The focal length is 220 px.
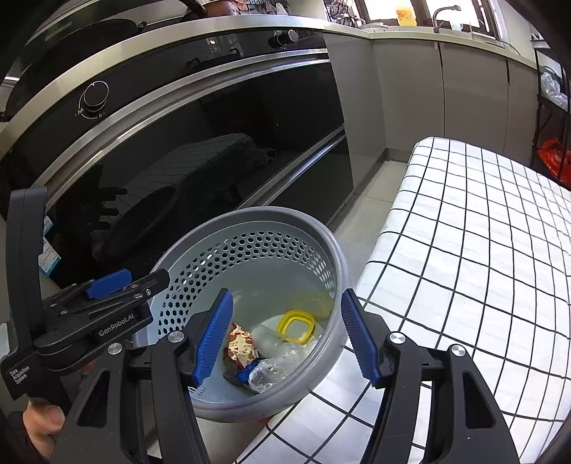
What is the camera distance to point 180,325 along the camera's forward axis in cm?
28.8

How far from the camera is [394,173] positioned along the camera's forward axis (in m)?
1.05

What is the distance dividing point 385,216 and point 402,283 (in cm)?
75.2

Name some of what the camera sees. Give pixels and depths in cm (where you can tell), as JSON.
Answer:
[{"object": "yellow ring", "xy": [296, 325]}, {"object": "white checked cloth", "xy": [481, 268]}, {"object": "grey perforated trash basket", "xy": [335, 257], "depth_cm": 20.5}, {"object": "red-and-white snack wrapper", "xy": [242, 344], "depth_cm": 35.5}, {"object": "clear plastic bag", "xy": [271, 367]}]

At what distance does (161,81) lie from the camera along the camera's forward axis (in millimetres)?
241

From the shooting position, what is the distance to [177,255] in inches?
11.69

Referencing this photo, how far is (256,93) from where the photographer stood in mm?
391

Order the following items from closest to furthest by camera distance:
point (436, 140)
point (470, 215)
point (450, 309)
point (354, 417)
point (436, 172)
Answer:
1. point (354, 417)
2. point (450, 309)
3. point (470, 215)
4. point (436, 172)
5. point (436, 140)

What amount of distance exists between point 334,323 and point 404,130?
121.0 centimetres

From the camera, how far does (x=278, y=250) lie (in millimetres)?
335

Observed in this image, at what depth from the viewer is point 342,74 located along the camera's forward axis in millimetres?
594

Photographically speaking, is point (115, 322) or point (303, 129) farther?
point (303, 129)

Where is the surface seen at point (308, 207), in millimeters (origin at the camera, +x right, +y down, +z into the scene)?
(66, -112, 676)

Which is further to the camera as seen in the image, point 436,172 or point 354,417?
point 436,172

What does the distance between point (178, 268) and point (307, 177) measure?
0.46 meters

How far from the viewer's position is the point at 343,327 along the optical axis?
0.531 ft

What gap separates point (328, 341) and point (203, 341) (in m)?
0.11

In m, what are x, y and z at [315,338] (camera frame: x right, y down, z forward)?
(0.057, 0.188, 0.403)
